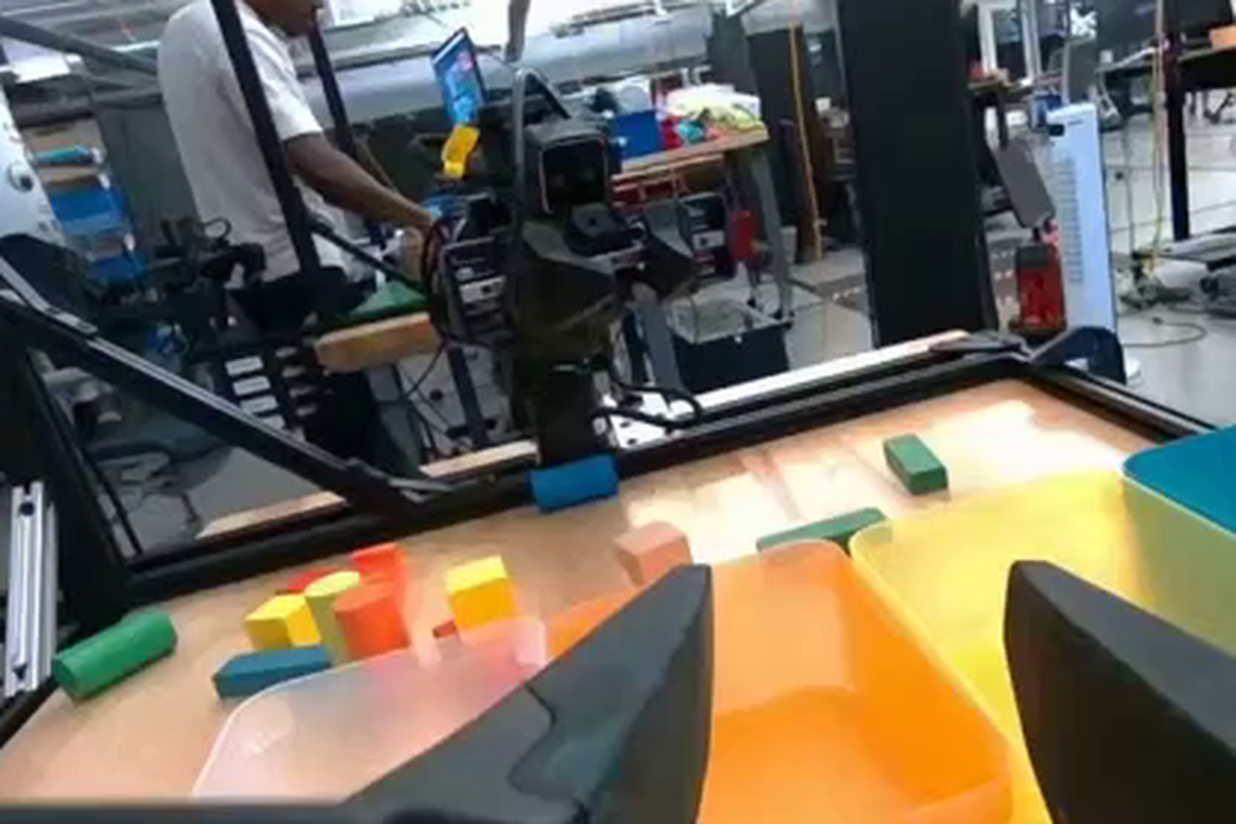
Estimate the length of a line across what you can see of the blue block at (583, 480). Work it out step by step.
Actual size ≈ 6.4 cm
Edge pixels: (533, 493), (614, 473)
Size in the image = √((614 − 533)² + (493 − 473)²) = 83 px
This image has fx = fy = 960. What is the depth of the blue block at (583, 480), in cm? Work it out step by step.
Distance from the camera = focal length × actual size / size in the image = 960 × 6.4 / 83 = 74.0 cm
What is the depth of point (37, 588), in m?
0.68
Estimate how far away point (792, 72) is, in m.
3.42
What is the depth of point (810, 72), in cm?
351.1
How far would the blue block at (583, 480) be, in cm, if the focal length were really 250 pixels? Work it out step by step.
Distance from the camera = focal length × actual size / size in the image = 250 × 6.4 / 83 = 19.3 cm
